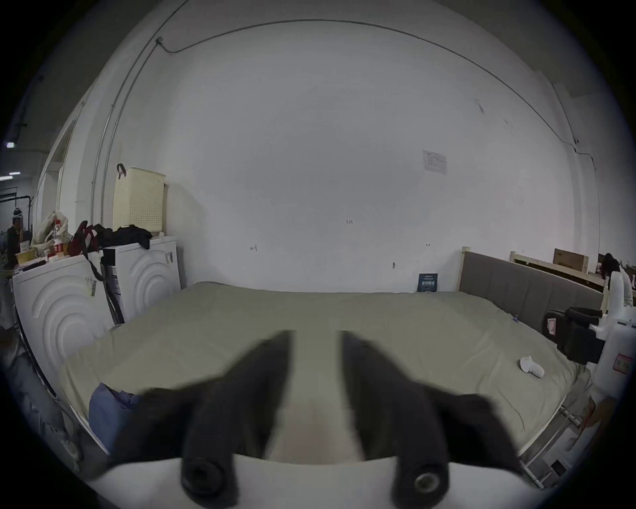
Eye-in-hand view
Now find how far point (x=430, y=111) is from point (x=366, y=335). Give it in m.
1.754m
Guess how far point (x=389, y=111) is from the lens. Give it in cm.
110.4cm
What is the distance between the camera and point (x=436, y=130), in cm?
111.7cm
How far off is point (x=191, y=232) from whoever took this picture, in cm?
125.0cm
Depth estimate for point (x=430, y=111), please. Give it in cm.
108.6cm
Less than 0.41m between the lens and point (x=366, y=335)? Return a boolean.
false
